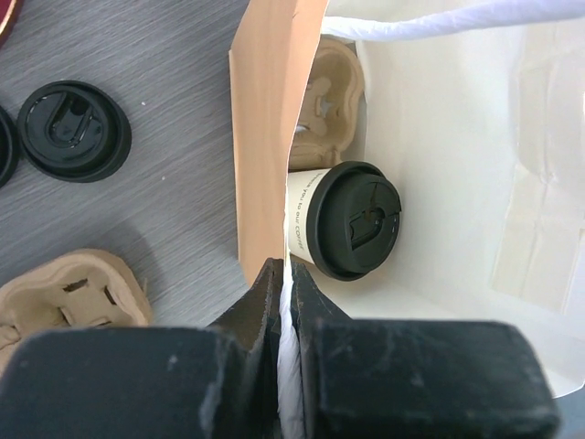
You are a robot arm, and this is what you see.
What is the depth value of point x=460, y=157?
A. 22.3 cm
B. 14.3 cm
C. 34.9 cm
A
What's the depth to point x=556, y=273?
A. 8.7 cm
B. 35.6 cm
C. 17.6 cm
C
Which would the camera see as farther away: point x=408, y=165 or point x=199, y=244?
A. point x=408, y=165
B. point x=199, y=244
B
Is point x=511, y=297 more distant from the camera than 10 cm?
A. No
B. Yes
B
Could you estimate how far point x=21, y=129 is from the camera?
A. 57.1 cm
B. 109.5 cm
C. 15.5 cm
D. 29.8 cm
D
Does the gap between the lens and point x=459, y=142 exceed 17 cm?
A. No
B. Yes
B
